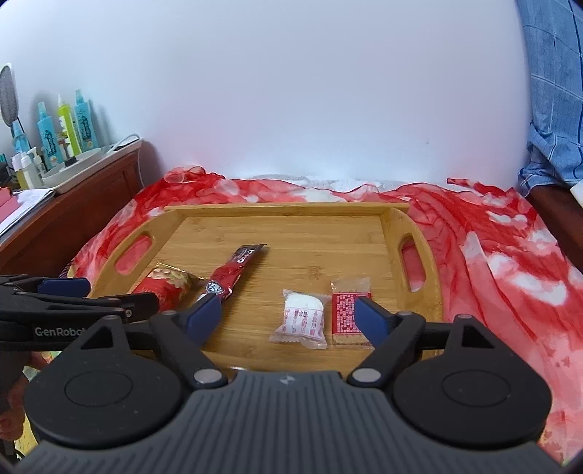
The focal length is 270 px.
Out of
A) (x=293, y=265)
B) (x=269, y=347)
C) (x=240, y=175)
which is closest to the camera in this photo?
(x=269, y=347)

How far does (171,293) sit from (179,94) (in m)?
0.537

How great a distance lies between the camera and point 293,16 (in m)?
0.428

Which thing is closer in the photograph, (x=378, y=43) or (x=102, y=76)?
(x=378, y=43)

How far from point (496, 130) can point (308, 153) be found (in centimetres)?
45.2

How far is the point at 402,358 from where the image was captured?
0.065 metres

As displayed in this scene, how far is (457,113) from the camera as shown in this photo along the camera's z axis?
461 millimetres

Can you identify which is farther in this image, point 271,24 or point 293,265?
point 271,24

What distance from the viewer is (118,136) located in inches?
26.05

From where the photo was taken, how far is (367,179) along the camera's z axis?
1.963 ft

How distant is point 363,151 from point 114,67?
711 millimetres

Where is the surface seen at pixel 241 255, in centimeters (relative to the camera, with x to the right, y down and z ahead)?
(-5.2, 2.5, 30.0)

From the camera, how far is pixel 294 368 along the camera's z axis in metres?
0.182

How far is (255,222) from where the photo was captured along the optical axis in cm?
38.8

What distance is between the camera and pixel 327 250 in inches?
12.55

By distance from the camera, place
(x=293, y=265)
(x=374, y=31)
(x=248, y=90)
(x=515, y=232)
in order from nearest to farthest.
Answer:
(x=293, y=265), (x=515, y=232), (x=374, y=31), (x=248, y=90)

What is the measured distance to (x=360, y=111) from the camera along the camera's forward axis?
1.701 ft

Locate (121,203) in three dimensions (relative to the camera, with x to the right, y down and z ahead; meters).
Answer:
(-0.406, -0.070, 0.571)

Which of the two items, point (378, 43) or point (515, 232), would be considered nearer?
point (515, 232)

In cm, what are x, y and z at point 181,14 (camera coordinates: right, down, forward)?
(-25.2, -51.1, 44.9)

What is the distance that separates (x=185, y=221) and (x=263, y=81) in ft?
1.130

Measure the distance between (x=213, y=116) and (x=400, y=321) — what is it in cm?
62.6

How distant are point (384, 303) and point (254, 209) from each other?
0.237 meters
